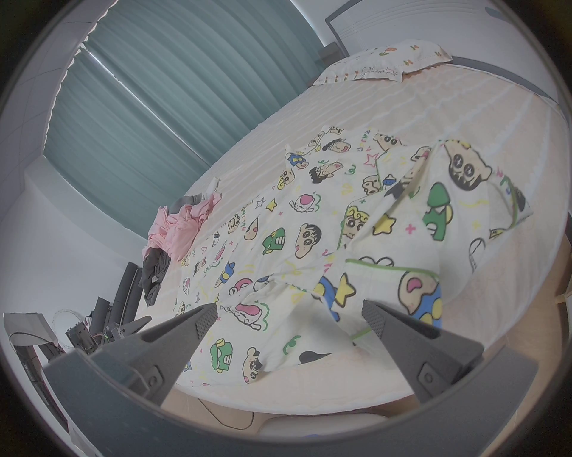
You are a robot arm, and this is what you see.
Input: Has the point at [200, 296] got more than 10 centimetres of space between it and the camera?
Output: yes
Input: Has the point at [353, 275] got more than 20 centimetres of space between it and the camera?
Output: no
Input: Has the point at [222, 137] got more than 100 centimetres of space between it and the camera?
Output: yes
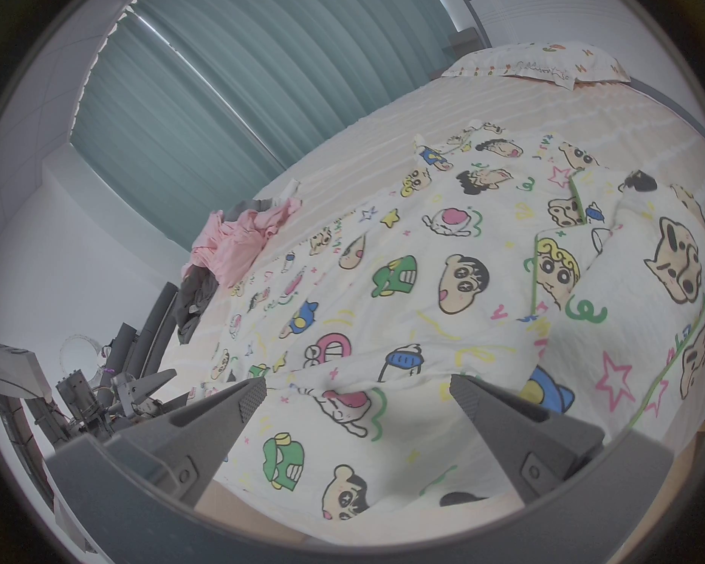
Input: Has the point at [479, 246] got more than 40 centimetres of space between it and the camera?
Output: no
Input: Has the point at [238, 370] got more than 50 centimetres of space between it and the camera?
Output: no
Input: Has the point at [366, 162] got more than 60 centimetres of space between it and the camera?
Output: no
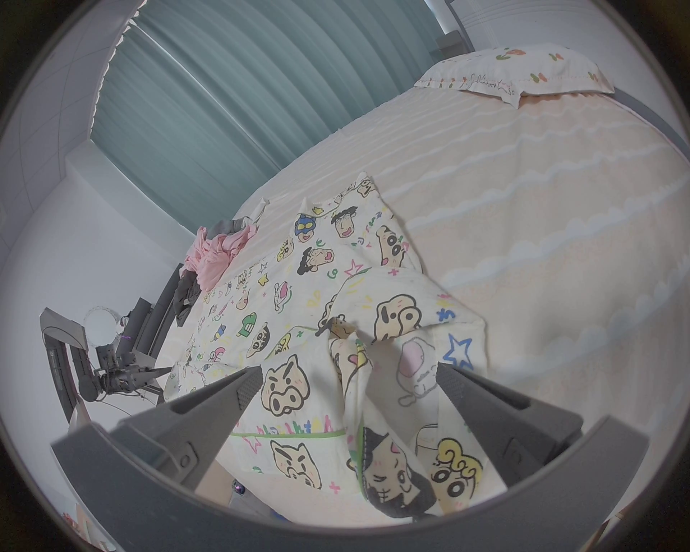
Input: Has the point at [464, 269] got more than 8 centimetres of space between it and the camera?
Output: yes
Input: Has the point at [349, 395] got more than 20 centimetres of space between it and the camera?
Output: no
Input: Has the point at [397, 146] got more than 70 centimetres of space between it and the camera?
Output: no
